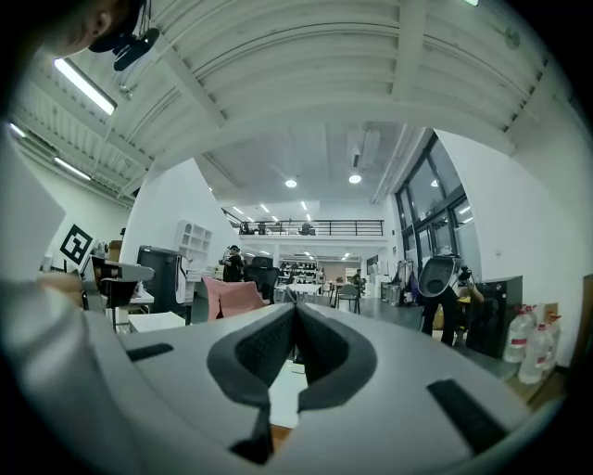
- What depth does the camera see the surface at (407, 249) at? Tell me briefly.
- Approximately 4.43 m.
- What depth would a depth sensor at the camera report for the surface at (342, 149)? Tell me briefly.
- Around 4.85 m.
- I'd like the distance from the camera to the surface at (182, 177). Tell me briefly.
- Roughly 2.70 m from the viewpoint.
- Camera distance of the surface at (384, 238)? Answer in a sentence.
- It's about 5.67 m away.
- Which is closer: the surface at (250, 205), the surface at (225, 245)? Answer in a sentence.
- The surface at (225, 245) is closer to the camera.
